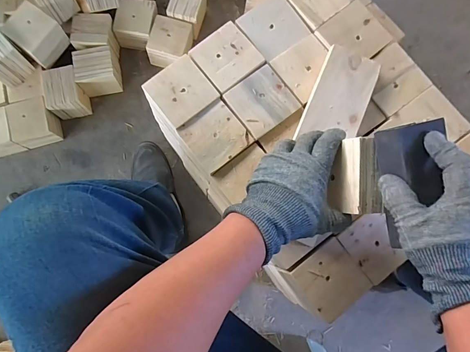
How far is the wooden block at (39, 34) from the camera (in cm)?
74.9
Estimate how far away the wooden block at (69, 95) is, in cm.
79.3
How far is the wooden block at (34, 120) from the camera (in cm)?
80.1
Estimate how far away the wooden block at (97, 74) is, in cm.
79.8
